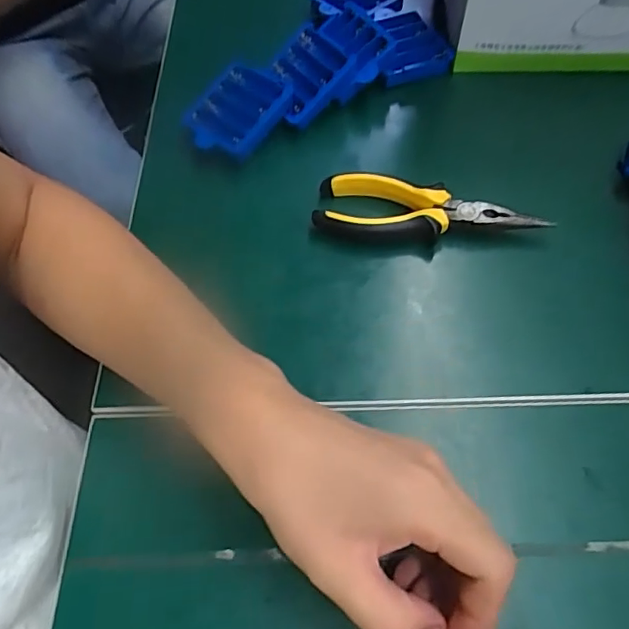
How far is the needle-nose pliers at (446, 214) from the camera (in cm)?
37.0
